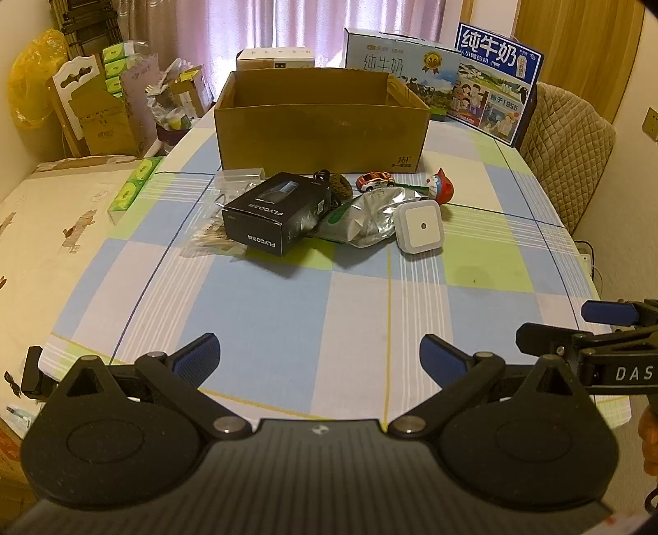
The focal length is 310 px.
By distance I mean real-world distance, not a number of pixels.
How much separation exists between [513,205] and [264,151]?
452 millimetres

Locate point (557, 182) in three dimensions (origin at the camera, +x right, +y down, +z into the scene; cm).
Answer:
(78.2, -26.2, 76.6)

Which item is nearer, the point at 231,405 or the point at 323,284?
the point at 231,405

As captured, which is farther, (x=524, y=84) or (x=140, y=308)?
(x=524, y=84)

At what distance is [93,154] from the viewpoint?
3.325 ft

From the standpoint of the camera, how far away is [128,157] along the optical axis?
1017 millimetres

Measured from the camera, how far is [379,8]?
1103 millimetres

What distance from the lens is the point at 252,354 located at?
28.9cm

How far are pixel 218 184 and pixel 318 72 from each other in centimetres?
32.0

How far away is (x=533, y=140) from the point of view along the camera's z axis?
2.277 feet

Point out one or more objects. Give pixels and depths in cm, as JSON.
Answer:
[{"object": "open-topped cardboard box", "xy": [321, 136], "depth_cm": 43.6}, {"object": "black box", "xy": [274, 214], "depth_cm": 31.2}]

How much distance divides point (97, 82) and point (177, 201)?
1.116m

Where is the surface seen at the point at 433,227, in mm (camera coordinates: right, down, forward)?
(145, -44, 377)

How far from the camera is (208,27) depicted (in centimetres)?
121.4

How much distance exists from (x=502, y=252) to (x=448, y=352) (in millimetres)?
373

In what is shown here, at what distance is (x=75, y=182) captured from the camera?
924 millimetres

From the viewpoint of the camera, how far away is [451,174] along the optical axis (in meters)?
0.528

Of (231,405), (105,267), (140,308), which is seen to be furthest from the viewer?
(105,267)
